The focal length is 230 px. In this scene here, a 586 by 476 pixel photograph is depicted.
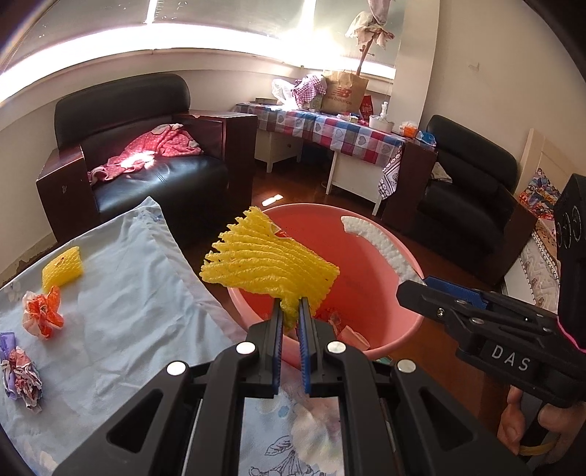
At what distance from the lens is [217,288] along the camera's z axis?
2.651 ft

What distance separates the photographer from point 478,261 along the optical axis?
3.298ft

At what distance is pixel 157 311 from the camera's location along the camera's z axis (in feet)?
0.650

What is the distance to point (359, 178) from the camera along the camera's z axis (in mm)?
1340

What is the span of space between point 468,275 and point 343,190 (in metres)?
1.035

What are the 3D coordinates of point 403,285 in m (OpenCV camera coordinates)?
(0.076, 0.025, 0.138)

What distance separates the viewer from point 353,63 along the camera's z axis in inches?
55.74

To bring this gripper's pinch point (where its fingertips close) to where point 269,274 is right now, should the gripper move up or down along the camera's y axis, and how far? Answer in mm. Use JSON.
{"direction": "up", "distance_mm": 21}

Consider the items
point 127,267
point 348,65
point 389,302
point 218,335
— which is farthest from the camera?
point 348,65

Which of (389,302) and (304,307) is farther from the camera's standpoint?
(389,302)

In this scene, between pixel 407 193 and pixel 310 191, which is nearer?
pixel 407 193

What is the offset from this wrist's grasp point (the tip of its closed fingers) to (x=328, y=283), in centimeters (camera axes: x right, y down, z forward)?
(2.3, -1.4, 0.6)

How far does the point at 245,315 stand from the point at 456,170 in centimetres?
163.4

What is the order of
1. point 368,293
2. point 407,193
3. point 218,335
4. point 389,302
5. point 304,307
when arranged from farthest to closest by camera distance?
point 407,193 > point 368,293 > point 389,302 > point 218,335 > point 304,307

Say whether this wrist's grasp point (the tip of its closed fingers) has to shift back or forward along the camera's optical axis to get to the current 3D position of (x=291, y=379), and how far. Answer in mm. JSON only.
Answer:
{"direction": "forward", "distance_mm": 34}

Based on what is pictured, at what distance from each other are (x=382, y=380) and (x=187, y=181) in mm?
863

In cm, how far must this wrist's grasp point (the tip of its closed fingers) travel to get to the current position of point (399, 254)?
8.3

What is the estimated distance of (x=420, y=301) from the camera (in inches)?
4.90

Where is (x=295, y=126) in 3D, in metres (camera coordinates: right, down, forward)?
(0.029, -0.817, 1.356)

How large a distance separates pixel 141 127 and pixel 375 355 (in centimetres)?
127.8

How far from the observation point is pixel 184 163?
0.810 m

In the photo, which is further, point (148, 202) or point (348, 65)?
point (348, 65)

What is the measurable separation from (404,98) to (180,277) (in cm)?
186.7

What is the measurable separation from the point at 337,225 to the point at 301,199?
1142mm

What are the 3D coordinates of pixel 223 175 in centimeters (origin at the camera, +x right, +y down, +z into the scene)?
(-28.0, -30.4, 86.8)

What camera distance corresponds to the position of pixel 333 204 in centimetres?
142.6

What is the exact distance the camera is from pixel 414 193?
1.084 meters
